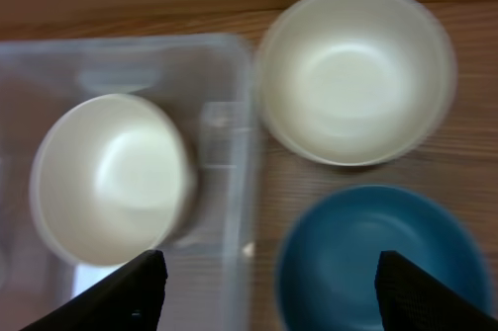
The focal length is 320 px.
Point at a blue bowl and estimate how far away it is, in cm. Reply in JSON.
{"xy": [372, 218], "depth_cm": 32.5}
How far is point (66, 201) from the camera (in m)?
0.32
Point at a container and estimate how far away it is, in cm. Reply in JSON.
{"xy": [23, 80], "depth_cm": 30.6}
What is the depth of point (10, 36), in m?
0.46
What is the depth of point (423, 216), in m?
0.31
